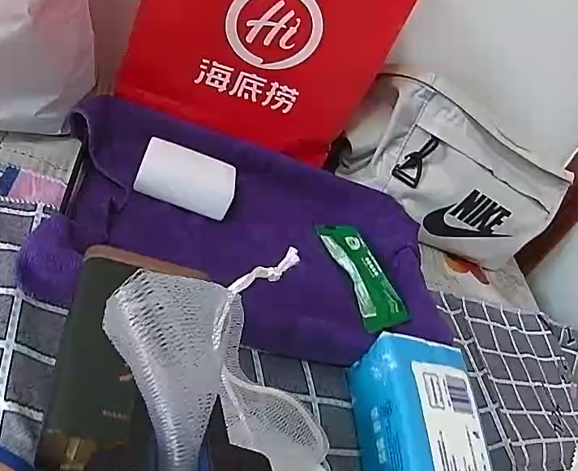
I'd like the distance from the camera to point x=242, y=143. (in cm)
48.2 cm
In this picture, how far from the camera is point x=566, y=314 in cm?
76.0 cm
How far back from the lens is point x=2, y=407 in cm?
22.8 cm
